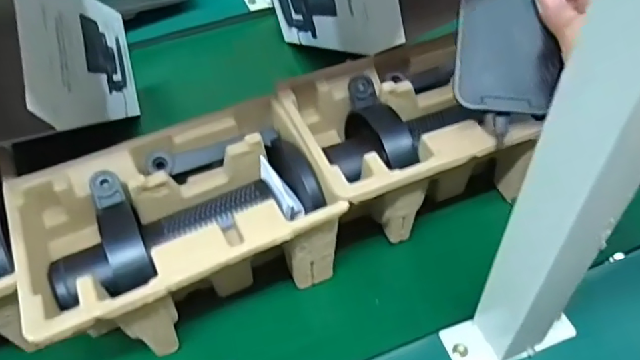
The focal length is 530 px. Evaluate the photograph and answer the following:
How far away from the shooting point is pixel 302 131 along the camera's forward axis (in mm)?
426

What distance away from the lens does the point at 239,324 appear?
0.456 meters

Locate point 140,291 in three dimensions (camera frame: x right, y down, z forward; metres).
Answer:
(-0.115, 0.071, 0.341)

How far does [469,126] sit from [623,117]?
20.8cm

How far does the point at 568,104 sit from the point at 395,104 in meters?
0.234

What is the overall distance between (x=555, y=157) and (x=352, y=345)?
0.272 metres

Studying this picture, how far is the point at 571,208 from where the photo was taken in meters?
0.260

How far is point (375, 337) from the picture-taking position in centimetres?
46.6

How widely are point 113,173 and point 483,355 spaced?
31.6cm

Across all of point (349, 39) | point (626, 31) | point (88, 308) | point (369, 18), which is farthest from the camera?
point (349, 39)

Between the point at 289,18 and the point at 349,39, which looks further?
the point at 289,18

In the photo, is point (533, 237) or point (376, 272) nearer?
point (533, 237)

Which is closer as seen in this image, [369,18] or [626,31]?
[626,31]

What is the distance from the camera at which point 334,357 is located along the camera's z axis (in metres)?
0.461

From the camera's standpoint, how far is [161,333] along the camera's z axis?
1.303ft

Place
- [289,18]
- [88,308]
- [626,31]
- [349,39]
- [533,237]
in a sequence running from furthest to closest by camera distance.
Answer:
[289,18]
[349,39]
[88,308]
[533,237]
[626,31]

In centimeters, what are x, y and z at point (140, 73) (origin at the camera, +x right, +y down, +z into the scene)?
(-21.8, -12.9, 64.0)

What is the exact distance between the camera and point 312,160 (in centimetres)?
41.1

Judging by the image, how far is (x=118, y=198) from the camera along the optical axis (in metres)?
0.412

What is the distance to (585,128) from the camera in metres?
0.232

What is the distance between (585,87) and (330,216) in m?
0.196

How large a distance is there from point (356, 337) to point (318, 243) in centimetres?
11.1

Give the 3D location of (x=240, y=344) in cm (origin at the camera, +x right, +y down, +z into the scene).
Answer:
(-6.8, 14.0, 45.3)
